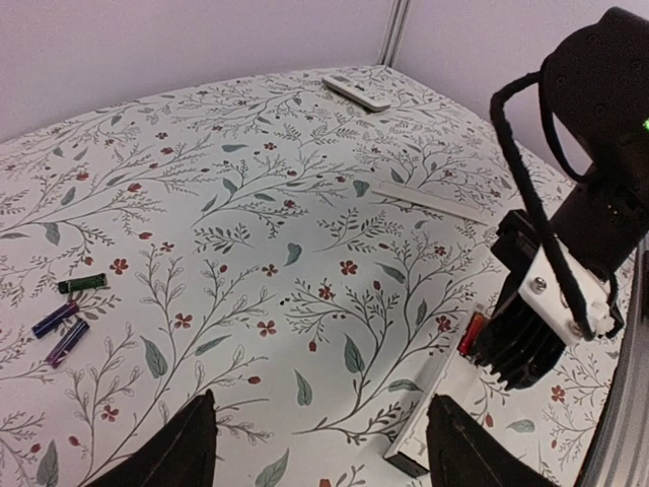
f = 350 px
Question: What's the camera's distance to the surface at (514,399)?
Options: 0.23 metres | 0.14 metres | 0.08 metres | 0.05 metres
Answer: 0.23 metres

Question: Which is farther away in this picture, the surface at (483,95) or the surface at (551,442)?
Options: the surface at (483,95) | the surface at (551,442)
Answer: the surface at (483,95)

Question: For the log: distance between the surface at (551,442) and the surface at (483,95)?
Options: 0.71 metres | 1.03 metres | 0.49 metres
Answer: 0.71 metres

